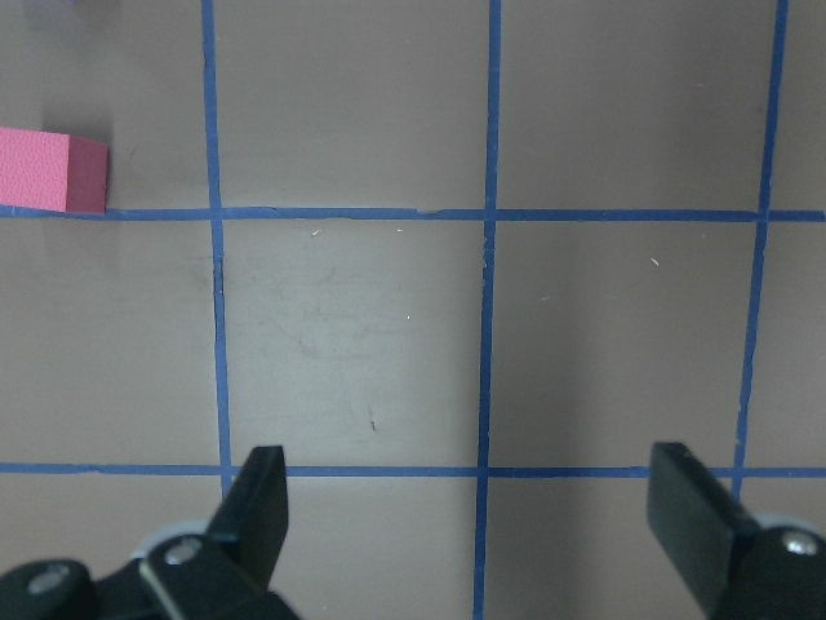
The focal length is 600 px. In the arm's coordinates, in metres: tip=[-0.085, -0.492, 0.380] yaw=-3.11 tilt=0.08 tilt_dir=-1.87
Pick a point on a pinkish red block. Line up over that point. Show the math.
Pinkish red block: pixel (49, 171)
Going straight down, the gripper lands at: (436, 294)
Gap right in the picture ≈ -0.297 m
Gap up in the picture ≈ 0.105 m
Picture right, in the arm's axes = (cos(yaw), sin(yaw)) = (cos(-3.11), sin(-3.11)) = (-1.000, -0.032)
Picture up, in the arm's axes = (-sin(yaw), cos(yaw)) = (0.032, -1.000)
Move = gap right × picture right + gap up × picture up = -0.297 × (-1.000, -0.032) + 0.105 × (0.032, -1.000) = (0.300, -0.095) m
Target = tip + move = (-0.085, -0.492) + (0.300, -0.095) = (0.215, -0.587) m
Distance to move = √(0.300² + (-0.095)²) = 0.315 m
Lined up before moving (within 0.02 m)? 0.315 ≥ 0.02, so no
